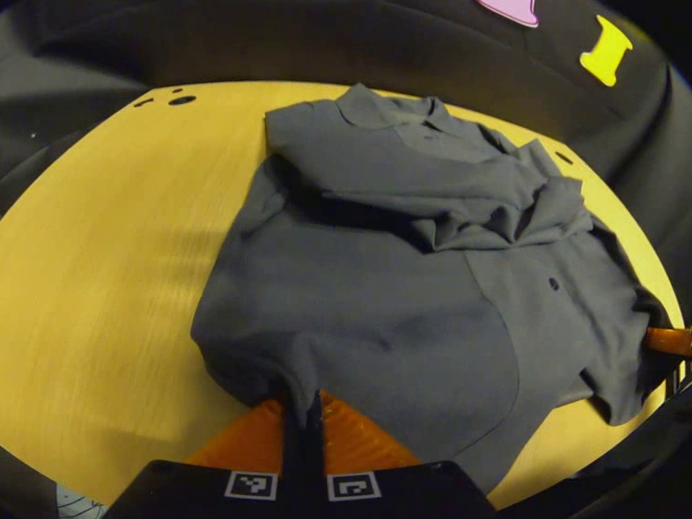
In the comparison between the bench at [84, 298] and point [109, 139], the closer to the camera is the bench at [84, 298].
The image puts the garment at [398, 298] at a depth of 19 centimeters.
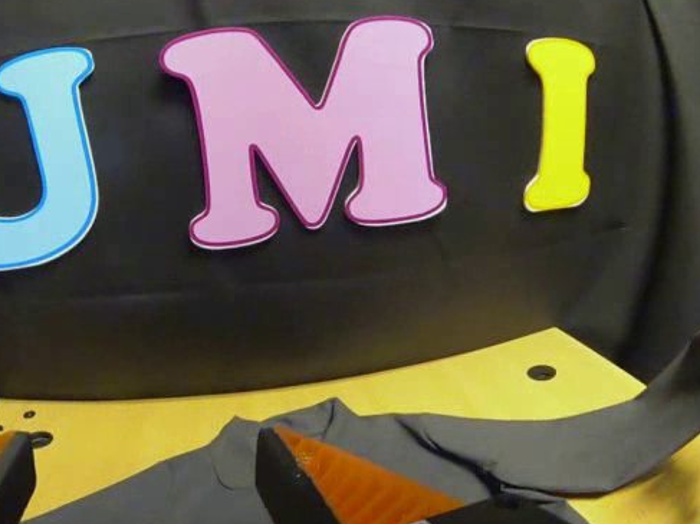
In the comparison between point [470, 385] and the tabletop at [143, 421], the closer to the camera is the tabletop at [143, 421].
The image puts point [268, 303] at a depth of 64 centimeters.
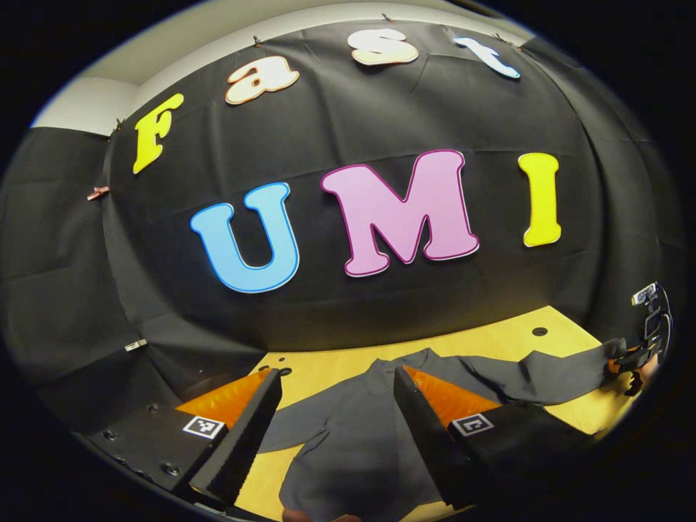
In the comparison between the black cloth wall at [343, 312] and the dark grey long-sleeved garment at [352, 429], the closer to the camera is the dark grey long-sleeved garment.
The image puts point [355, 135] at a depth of 50 centimeters.
